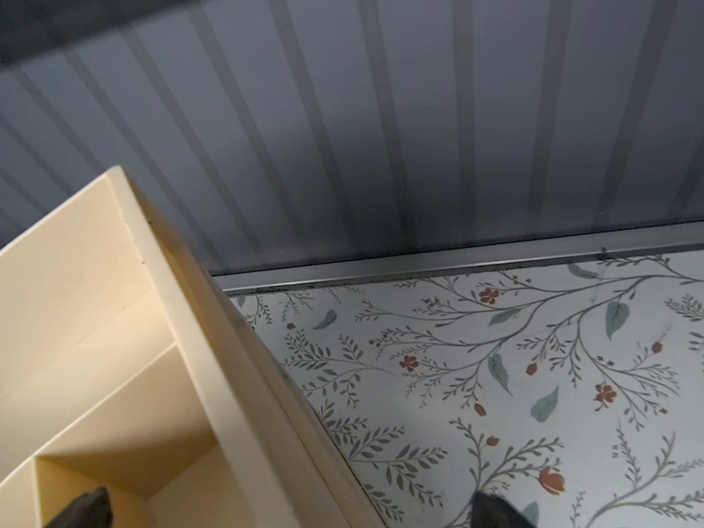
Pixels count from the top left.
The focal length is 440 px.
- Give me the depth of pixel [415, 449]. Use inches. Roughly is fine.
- It's 13 in away.
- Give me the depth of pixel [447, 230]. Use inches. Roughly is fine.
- It's 18 in away.
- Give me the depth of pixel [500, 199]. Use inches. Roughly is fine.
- It's 16 in away.
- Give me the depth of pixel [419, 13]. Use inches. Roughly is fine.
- It's 12 in away.
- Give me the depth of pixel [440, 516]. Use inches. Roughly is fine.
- It's 12 in away.
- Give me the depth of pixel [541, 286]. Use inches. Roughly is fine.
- It's 15 in away.
